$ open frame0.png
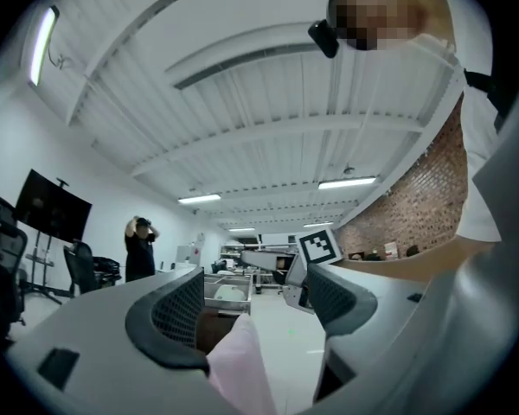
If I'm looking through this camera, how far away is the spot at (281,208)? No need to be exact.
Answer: approximately 4.6 meters
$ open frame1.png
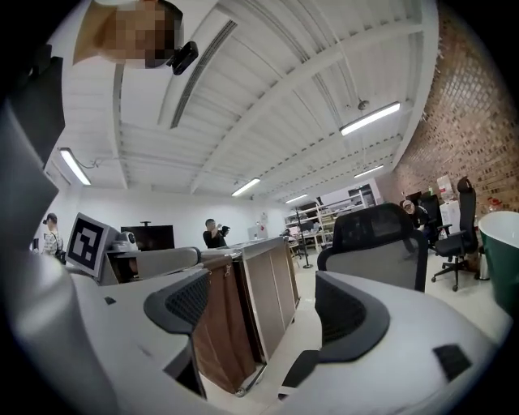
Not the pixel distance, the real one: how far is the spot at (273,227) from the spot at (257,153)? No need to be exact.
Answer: approximately 3.8 meters
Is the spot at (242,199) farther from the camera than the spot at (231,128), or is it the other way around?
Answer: the spot at (242,199)
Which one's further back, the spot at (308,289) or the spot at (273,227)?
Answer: the spot at (273,227)
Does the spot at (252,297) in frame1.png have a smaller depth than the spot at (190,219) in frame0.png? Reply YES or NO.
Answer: YES
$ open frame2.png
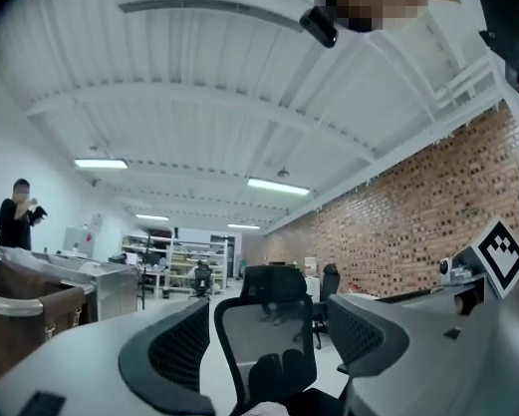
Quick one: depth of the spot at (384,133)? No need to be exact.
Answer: approximately 1.8 meters
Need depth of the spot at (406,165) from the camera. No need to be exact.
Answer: approximately 1.5 meters
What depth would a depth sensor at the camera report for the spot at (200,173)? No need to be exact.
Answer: approximately 3.0 meters
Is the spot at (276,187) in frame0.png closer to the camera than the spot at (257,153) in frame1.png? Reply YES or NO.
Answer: NO
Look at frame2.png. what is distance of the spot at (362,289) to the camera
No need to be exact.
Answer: approximately 1.9 meters
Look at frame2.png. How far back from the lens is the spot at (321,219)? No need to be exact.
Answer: approximately 3.3 meters
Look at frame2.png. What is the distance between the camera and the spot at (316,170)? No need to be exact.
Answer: approximately 2.9 meters
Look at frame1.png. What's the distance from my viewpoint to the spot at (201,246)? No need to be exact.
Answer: approximately 3.4 meters
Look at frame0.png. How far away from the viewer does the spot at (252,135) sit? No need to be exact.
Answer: approximately 1.6 meters
